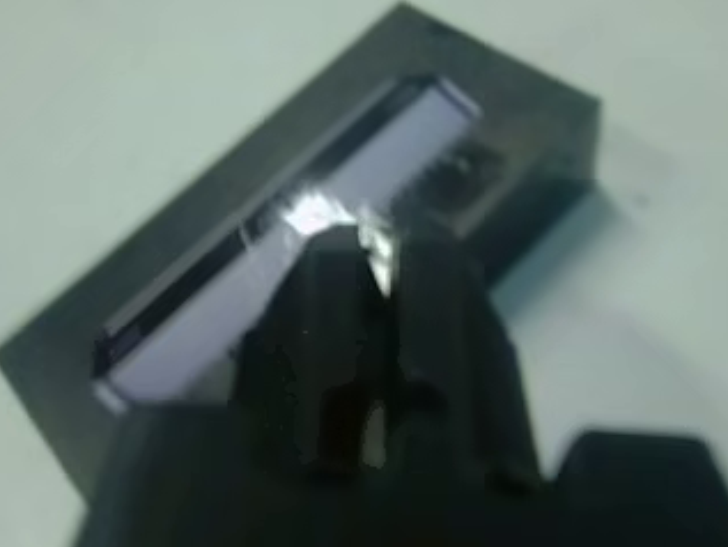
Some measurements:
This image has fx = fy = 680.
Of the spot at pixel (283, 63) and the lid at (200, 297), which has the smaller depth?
the lid at (200, 297)
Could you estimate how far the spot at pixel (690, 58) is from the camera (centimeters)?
14.4cm
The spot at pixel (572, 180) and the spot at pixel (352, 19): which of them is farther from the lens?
the spot at pixel (352, 19)
